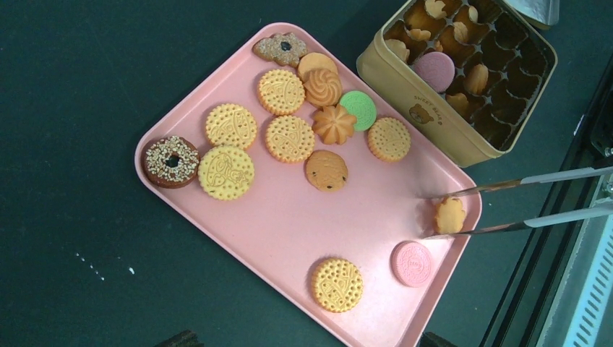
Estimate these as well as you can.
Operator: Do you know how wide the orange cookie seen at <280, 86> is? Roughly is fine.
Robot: roughly 5 cm
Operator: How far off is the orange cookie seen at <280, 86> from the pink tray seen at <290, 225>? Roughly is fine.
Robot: I get 14 cm.
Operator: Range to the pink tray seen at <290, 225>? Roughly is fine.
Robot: 29 cm from the camera.
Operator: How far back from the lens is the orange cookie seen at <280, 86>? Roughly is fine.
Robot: Close to 31 cm.
